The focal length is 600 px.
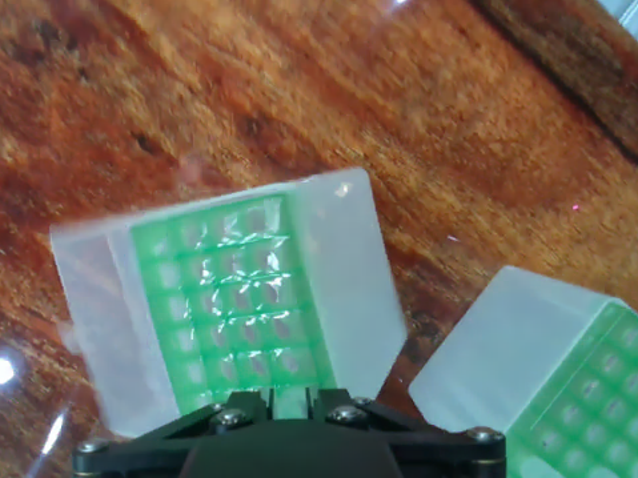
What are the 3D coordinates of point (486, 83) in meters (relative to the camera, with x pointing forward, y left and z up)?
(0.420, -0.116, 0.108)

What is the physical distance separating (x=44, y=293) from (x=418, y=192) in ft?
0.862

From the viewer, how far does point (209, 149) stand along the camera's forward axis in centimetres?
39.8

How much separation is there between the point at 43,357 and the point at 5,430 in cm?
5.7

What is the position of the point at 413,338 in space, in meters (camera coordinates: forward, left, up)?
(0.437, -0.068, -0.072)

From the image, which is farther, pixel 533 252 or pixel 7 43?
pixel 533 252

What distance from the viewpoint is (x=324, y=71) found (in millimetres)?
402

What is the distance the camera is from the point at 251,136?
40.1 cm

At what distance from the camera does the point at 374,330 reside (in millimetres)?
428

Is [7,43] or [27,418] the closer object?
[7,43]

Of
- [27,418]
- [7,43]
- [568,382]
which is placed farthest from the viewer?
[27,418]

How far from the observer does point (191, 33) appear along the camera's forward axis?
0.386m

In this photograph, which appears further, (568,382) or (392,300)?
(392,300)

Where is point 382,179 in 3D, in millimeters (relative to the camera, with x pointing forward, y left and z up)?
(419, -44, 42)

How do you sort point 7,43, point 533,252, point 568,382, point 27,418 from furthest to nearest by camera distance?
1. point 533,252
2. point 27,418
3. point 7,43
4. point 568,382

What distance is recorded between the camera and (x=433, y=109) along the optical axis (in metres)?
0.417

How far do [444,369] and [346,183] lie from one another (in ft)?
0.471

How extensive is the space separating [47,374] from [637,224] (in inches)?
16.98

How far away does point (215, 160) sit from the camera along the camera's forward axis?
15.72 inches

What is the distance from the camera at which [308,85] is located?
402 millimetres

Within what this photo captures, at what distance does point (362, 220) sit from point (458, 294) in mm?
90

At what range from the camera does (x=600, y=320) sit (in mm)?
313

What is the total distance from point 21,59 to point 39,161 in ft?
0.211
